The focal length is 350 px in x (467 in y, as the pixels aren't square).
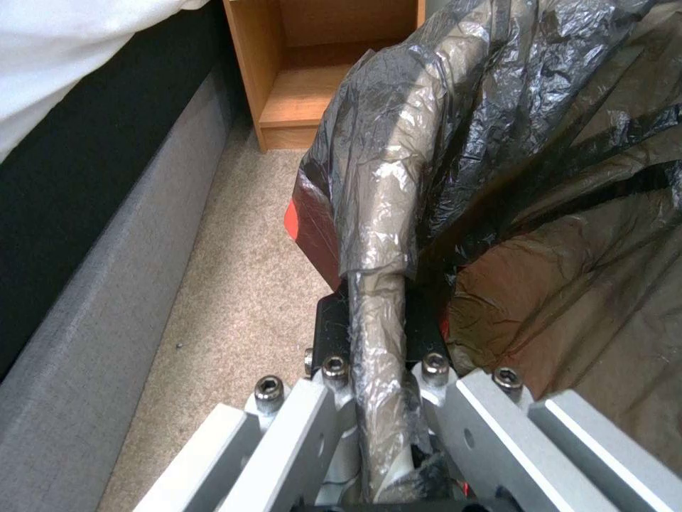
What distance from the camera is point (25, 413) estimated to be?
372mm

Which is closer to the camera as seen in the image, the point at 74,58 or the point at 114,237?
the point at 74,58

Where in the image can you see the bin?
(540,141)

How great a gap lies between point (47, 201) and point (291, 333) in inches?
13.65

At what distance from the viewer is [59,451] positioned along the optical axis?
411 mm

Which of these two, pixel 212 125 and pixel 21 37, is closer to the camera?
pixel 21 37

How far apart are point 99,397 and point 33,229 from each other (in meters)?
0.186

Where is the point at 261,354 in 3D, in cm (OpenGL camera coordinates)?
(-12.7, -11.7, -56.6)

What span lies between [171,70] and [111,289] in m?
0.298

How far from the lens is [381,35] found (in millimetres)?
942

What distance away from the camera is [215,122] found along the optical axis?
799 millimetres

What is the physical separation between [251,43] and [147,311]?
1.542ft

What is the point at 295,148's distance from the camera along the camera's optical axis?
83.5 cm

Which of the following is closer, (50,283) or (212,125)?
(50,283)

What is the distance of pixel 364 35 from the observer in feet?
3.110

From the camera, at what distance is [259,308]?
24.05 inches

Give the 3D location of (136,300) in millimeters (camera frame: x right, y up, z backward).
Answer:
(-314, -48, -533)

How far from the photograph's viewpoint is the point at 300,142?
2.718 feet
